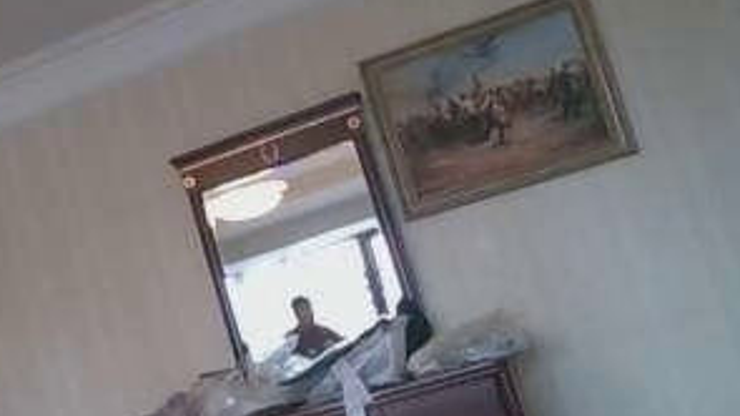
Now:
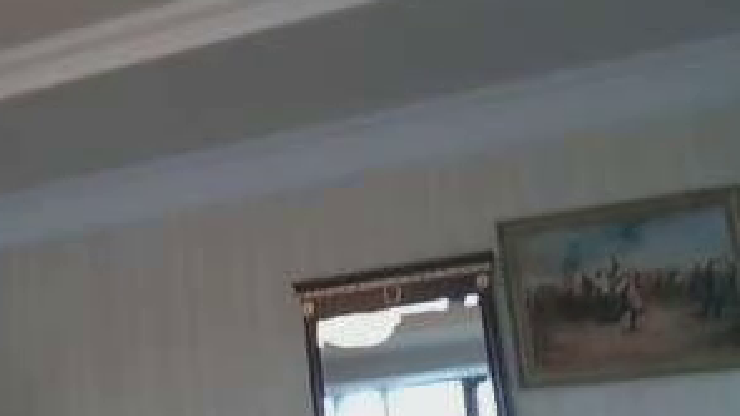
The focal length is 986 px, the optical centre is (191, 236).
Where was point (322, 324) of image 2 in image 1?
[207, 198]
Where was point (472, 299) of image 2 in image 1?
[348, 145]
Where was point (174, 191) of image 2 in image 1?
[36, 90]
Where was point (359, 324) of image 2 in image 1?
[246, 195]
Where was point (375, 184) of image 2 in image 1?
[235, 46]
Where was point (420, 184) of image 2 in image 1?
[279, 39]
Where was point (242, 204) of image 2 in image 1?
[107, 90]
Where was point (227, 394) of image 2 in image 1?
[126, 282]
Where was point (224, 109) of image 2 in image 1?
out of view
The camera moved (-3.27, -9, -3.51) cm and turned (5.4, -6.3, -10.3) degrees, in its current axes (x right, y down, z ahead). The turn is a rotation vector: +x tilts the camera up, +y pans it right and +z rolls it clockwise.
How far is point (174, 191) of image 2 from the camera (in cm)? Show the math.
Same point in image 1: (36, 90)
Lens distortion: small
Corrected for the turn = (36, 90) rotated by (-5.4, 6.3, 10.3) degrees = (166, 169)
Shift in y = 169 - 191 = -22 px
Pixels from centre = 169 - 236 = -67 px
Depth = (focal length × move down - pixels from centre × move ahead) / shift = (986 × (-9) - (-67) × (-3.51)) / (-22) = (-8874 - 235.17) / (-22) = -9109.17 / (-22) = 414.1 cm
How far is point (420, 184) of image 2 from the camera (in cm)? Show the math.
Same point in image 1: (279, 39)
Lens distortion: small
Corrected for the turn = (279, 39) rotated by (-5.4, 6.3, 10.3) degrees = (413, 160)
Shift in y = 160 - 184 = -24 px
Pixels from centre = 160 - 236 = -76 px
Depth = (focal length × move down - pixels from centre × move ahead) / shift = (986 × (-9) - (-76) × (-3.51)) / (-24) = (-8874 - 266.76) / (-24) = -9140.76 / (-24) = 380.9 cm
